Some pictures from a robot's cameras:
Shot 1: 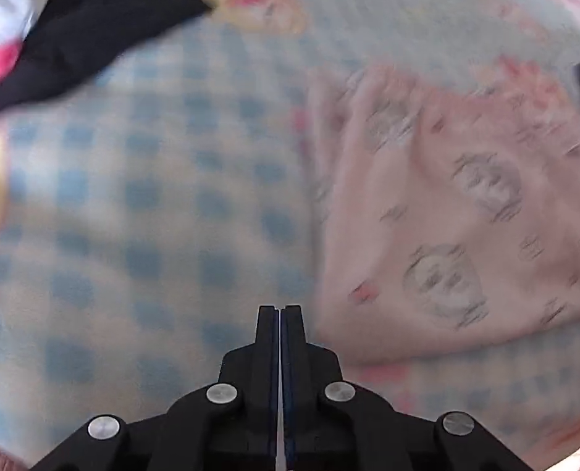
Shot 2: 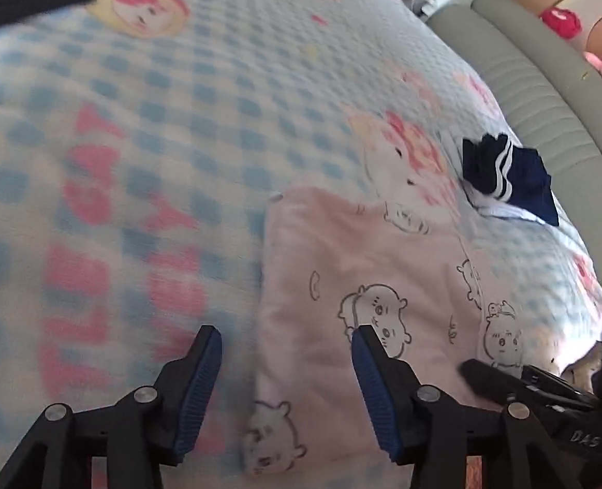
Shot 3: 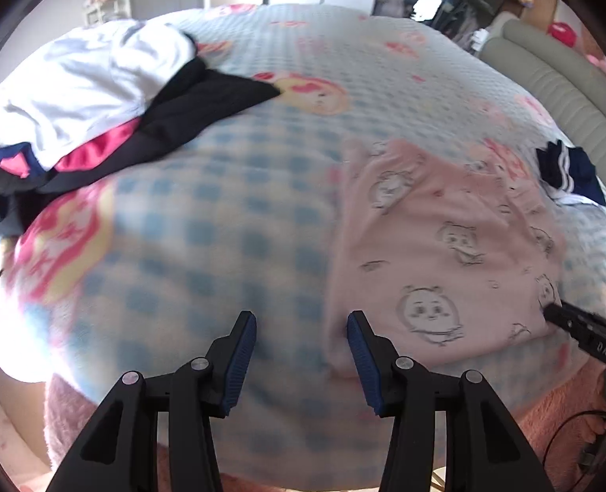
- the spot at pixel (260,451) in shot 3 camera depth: 9.0 cm
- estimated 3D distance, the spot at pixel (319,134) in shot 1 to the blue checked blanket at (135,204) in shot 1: 10.8 cm
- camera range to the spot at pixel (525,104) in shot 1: 33.6 cm
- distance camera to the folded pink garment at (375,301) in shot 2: 15.2 cm
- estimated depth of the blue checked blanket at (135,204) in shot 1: 14.8 cm
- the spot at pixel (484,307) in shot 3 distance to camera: 13.3 cm
